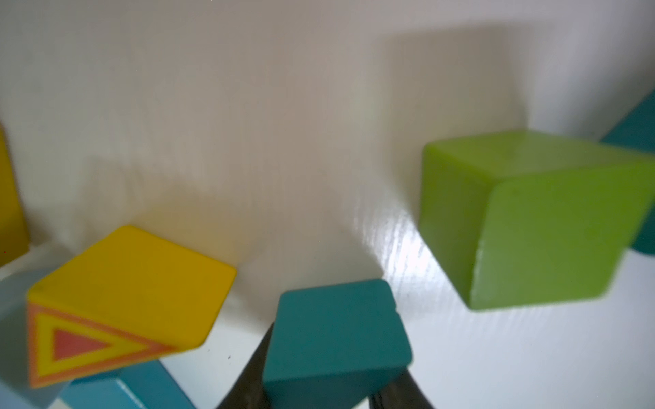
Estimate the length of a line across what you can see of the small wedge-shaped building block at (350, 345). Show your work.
True span ≈ 4.0 cm
Edge pixels: (266, 357), (407, 337)
Apparent span = √((407 − 266)² + (357 − 337)²) = 142 px
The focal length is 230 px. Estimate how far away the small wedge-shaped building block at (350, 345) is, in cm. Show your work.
Distance = focal length × true span / apparent span = 230 × 4.0 / 142 = 6.5 cm
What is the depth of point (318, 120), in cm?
6.3
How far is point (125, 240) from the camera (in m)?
0.067
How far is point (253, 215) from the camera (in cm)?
7.4
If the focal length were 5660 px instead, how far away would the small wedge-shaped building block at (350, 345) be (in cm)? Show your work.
Distance = focal length × true span / apparent span = 5660 × 4.0 / 142 = 159.4 cm
